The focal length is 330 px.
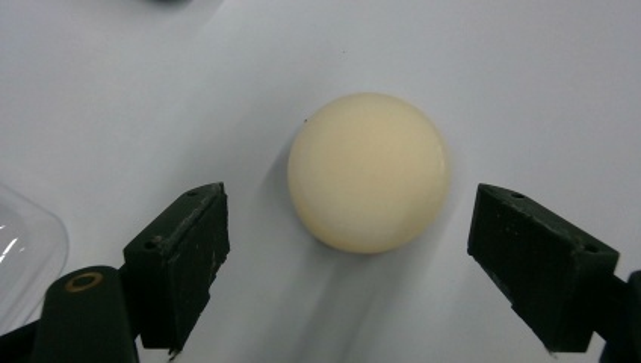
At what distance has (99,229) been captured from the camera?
161 mm

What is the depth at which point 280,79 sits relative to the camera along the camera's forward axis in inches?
7.04

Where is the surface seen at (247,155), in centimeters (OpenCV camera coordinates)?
(-3.8, -1.4, 16.9)

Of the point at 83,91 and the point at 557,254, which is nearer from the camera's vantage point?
the point at 557,254

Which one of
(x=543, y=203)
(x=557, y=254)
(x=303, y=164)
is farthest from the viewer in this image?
(x=543, y=203)

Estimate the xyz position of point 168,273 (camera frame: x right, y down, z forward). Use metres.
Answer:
(-0.030, 0.018, 0.065)

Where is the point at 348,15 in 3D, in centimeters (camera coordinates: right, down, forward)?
(1.6, -9.5, 18.8)

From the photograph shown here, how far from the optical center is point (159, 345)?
0.225 ft

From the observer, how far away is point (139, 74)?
0.594 feet

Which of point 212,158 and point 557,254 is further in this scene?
point 212,158

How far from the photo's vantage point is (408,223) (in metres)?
0.13

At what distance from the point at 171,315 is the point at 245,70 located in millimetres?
145

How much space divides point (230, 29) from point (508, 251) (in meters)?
0.18

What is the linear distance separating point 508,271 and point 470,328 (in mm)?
82

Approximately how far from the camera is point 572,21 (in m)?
0.18

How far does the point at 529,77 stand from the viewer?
0.580ft

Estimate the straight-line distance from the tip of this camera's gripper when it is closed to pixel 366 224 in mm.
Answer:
21

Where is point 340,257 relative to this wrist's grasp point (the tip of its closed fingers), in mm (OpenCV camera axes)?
(0, 29, 42)

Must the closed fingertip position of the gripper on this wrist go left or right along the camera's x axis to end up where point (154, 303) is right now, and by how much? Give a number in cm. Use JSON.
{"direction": "left", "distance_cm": 4.3}

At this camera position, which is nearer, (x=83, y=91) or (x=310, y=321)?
(x=310, y=321)

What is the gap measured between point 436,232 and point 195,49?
163 millimetres

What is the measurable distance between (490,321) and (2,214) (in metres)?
0.24

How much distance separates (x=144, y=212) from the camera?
163 millimetres

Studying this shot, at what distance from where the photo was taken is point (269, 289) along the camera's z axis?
153mm

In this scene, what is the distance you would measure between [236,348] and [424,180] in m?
0.11

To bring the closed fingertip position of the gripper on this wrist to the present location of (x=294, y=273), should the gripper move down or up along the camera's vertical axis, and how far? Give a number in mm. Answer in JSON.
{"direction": "down", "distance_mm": 36}

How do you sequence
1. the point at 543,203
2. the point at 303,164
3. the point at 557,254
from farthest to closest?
1. the point at 543,203
2. the point at 303,164
3. the point at 557,254
